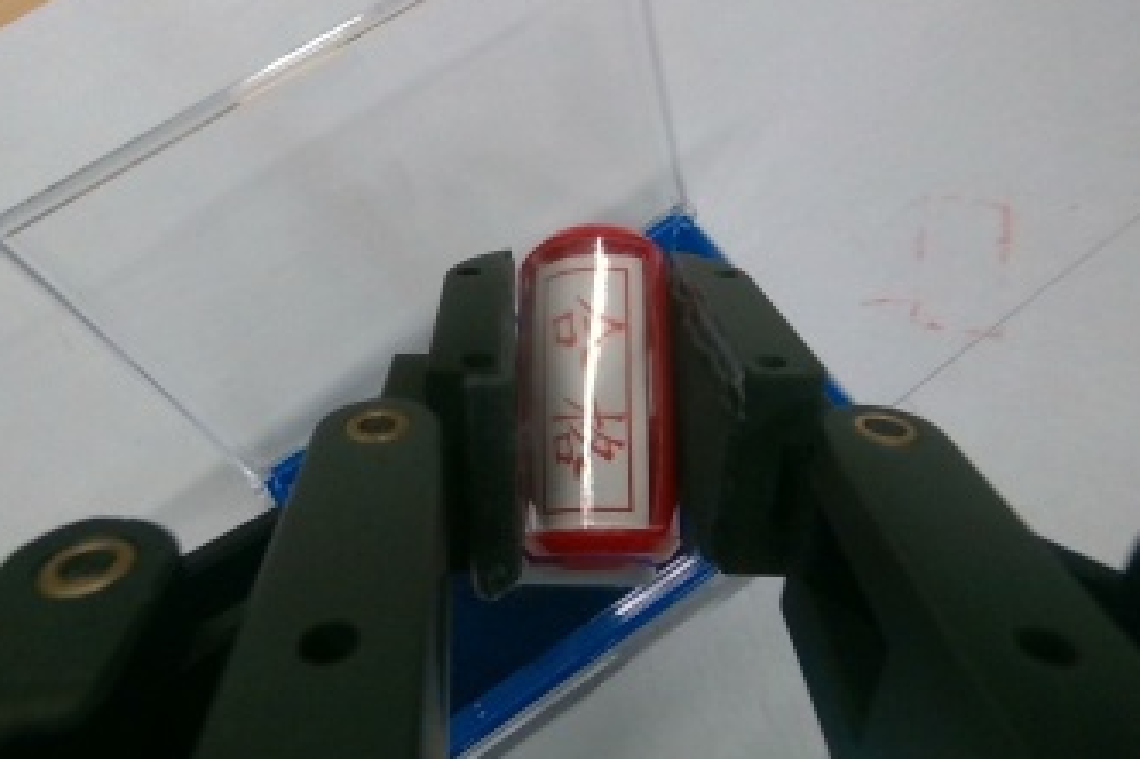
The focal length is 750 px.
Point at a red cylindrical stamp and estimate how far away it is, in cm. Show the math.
Position in the image: (595, 413)
Endpoints: (589, 227), (603, 564)
Apparent span = √((603 − 589)² + (564 − 227)²) = 337 px
Physical span ≈ 4.7 cm
Distance from the camera = focal length × physical span / apparent span = 750 × 4.7 / 337 = 10.5 cm
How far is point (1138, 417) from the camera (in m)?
0.190
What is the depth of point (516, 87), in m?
0.245
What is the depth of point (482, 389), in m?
0.083
